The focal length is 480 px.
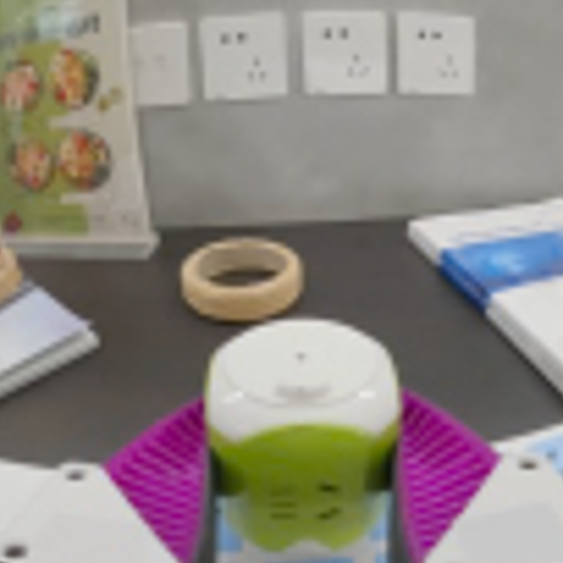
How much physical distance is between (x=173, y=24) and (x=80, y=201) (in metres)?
0.210

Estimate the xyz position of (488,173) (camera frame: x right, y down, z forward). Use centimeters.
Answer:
(24.1, -11.9, 51.6)

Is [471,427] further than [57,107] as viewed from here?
No

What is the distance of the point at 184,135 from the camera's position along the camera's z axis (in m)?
0.495

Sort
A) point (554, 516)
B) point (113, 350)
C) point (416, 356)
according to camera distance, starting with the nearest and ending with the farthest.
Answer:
point (554, 516)
point (416, 356)
point (113, 350)

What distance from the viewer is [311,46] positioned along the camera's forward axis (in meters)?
0.449

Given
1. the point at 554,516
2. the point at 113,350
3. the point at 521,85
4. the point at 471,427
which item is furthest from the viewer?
the point at 521,85

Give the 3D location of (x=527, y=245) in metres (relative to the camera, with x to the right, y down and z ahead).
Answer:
(0.231, -0.027, 0.414)

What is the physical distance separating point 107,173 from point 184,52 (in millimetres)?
149

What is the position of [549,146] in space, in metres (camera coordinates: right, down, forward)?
(0.324, -0.152, 0.501)

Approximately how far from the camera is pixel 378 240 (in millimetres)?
494

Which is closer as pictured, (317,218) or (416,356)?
(416,356)

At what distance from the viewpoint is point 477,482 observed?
0.315 ft

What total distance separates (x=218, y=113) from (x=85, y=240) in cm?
19.8

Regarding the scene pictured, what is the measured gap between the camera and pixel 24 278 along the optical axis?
1.412ft

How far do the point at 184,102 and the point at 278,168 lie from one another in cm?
12.4

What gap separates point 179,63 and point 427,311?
344 mm

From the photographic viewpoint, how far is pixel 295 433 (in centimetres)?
11.4

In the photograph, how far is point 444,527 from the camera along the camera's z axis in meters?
0.082

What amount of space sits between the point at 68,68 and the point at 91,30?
0.149 feet

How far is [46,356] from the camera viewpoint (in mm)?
322

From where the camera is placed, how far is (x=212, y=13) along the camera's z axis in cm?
43.5

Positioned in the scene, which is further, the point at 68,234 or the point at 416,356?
the point at 68,234
